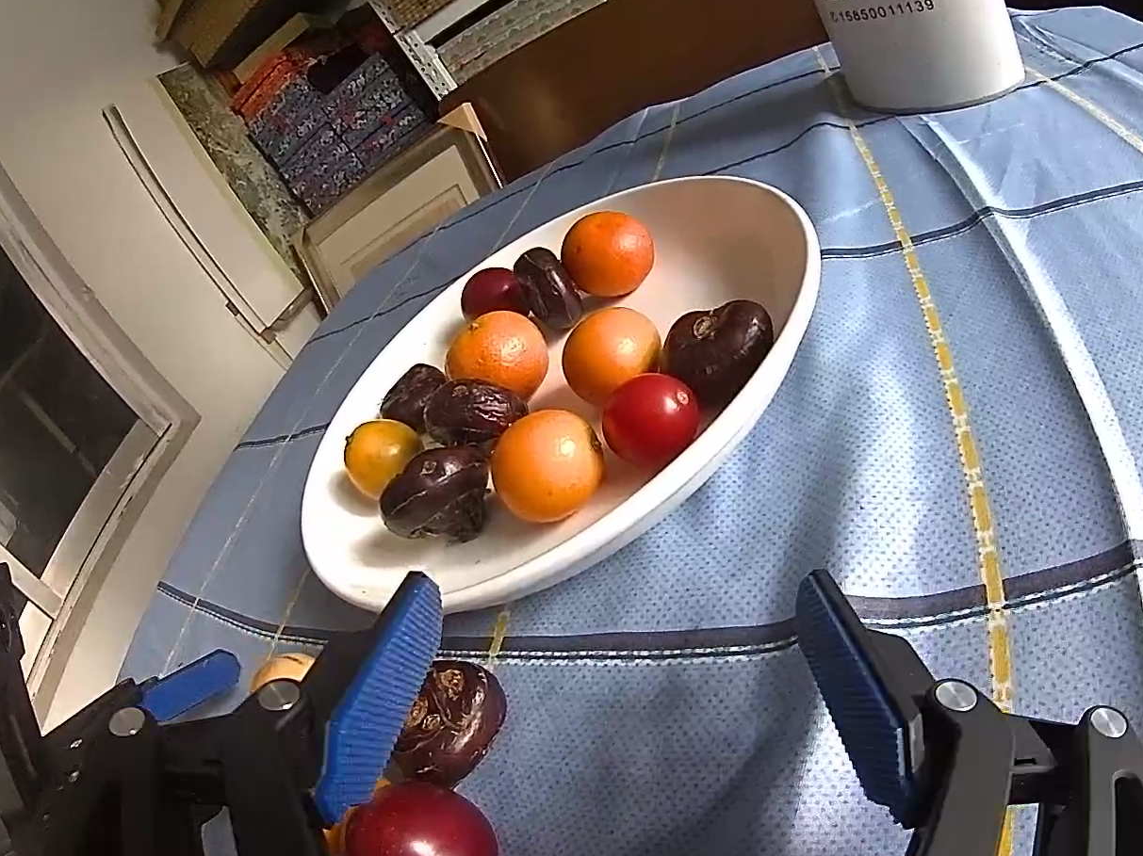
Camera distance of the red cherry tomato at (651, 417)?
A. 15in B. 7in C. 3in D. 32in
B.
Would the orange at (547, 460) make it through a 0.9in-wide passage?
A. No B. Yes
A.
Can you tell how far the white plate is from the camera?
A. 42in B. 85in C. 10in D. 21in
C.
